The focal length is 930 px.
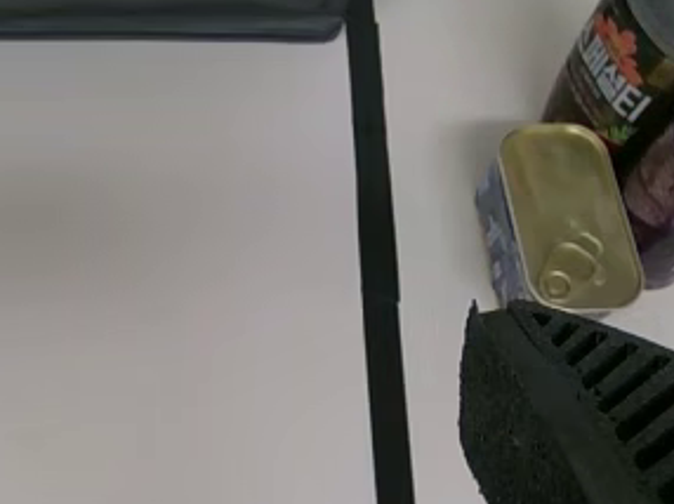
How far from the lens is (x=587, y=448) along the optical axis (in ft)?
0.288

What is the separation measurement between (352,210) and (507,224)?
82 millimetres

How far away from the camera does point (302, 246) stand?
0.484 meters

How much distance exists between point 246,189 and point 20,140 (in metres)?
0.125

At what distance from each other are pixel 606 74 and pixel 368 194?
0.130m

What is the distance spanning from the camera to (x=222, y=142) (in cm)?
50.3

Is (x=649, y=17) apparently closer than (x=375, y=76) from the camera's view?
Yes

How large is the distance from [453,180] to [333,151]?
0.219ft

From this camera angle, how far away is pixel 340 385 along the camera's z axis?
45.3 centimetres

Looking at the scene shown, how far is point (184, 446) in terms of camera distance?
0.427 m

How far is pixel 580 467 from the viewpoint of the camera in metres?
0.086

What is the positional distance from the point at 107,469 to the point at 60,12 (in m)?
0.252

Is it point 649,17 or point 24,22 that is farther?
point 24,22

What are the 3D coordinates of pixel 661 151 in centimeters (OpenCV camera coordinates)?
(14.4, -4.5, 43.9)

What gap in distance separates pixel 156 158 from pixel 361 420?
175 mm

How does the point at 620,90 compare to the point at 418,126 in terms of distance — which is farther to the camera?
the point at 418,126

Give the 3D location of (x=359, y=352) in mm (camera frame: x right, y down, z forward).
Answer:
(10, 50, 463)

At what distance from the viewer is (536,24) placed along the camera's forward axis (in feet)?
1.889

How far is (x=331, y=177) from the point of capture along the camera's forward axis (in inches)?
19.87

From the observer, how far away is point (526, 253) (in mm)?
451

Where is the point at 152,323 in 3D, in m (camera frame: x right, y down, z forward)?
(-0.092, 0.035, 0.451)
